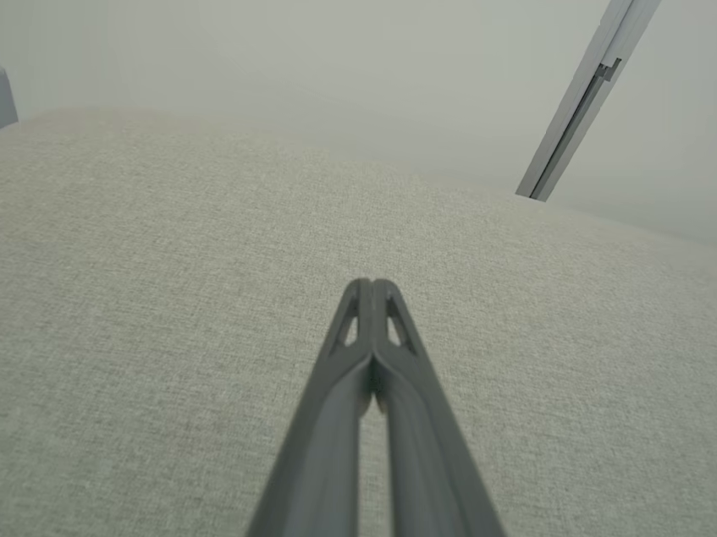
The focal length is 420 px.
<question>I want the one farther from the camera, point (x=44, y=309) or point (x=98, y=112).</question>
<answer>point (x=98, y=112)</answer>
<question>Depth reading at point (x=474, y=86) (centimetres)?</question>
<answer>~64.5 centimeters</answer>
<question>What is the distance between the camera and point (x=250, y=293) (centimetres)?</question>
<answer>~24.1 centimeters</answer>
<question>Which is nearest the camera out of point (x=272, y=109) and point (x=518, y=528)?</question>
<answer>point (x=518, y=528)</answer>
<question>the camera and point (x=169, y=478) more than 26 centimeters apart? Reply YES or NO.</question>
<answer>NO</answer>
